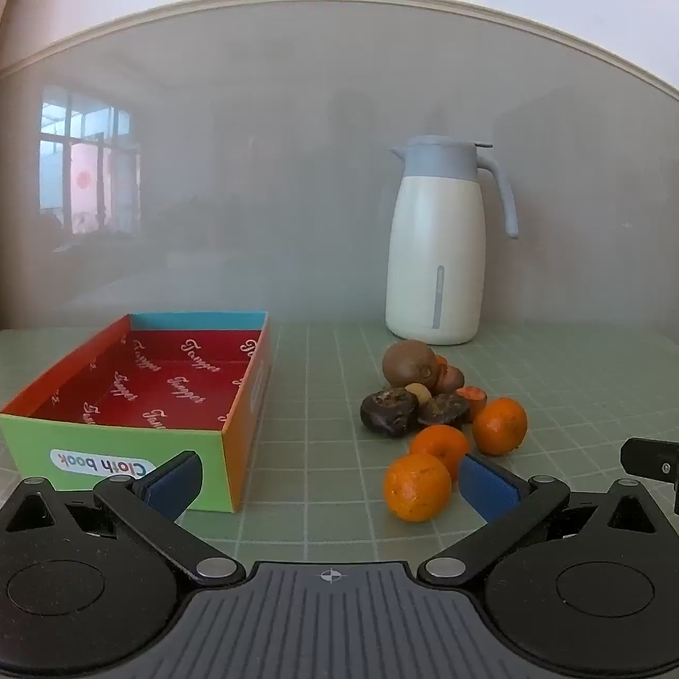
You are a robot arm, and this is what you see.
[request] When you look at this picture and think about how far things are from the camera, which would you say is nearer, the white thermos jug seen at (437, 239) or the brown kiwi seen at (408, 361)?
[a] the white thermos jug
[b] the brown kiwi
[reply] b
[request] Before I do anything, I need to know how wide the brown kiwi seen at (408, 361) is.
[a] 2.3 cm
[b] 5.0 cm
[reply] b
[request] Depth of the colourful box seen at (153, 387) from the viewer?
[a] 35.4 cm
[b] 66.9 cm
[reply] a
